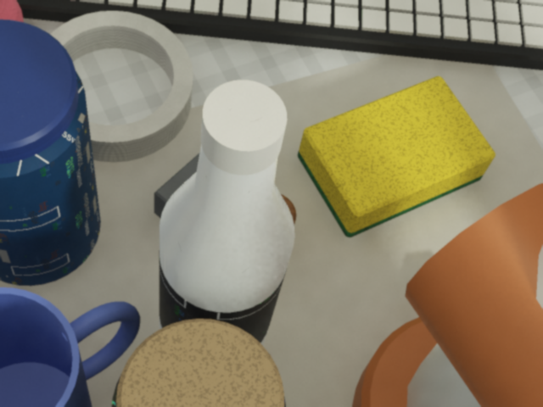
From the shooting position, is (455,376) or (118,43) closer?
(455,376)

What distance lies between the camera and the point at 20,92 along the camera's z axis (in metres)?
0.415

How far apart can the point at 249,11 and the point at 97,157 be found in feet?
0.486

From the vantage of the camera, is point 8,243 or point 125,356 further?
point 125,356

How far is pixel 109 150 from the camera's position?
563 millimetres

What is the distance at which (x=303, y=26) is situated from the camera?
625 millimetres

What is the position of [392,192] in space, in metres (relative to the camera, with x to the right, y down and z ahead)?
(0.072, -0.006, 0.551)

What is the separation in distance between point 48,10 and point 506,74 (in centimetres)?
31.4

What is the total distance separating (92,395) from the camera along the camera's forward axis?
1.663 feet

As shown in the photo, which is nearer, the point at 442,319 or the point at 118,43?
the point at 442,319

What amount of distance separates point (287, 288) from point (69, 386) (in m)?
0.178

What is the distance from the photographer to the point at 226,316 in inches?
16.54

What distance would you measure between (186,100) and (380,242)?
0.149 meters

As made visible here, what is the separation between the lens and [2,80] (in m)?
0.416

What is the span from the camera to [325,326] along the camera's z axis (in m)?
0.541

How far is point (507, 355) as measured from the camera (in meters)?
0.351

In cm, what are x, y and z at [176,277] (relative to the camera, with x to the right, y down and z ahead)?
(-4.2, 3.2, 40.4)

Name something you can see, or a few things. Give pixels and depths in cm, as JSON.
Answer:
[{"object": "sponge", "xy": [394, 155], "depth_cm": 56.3}]
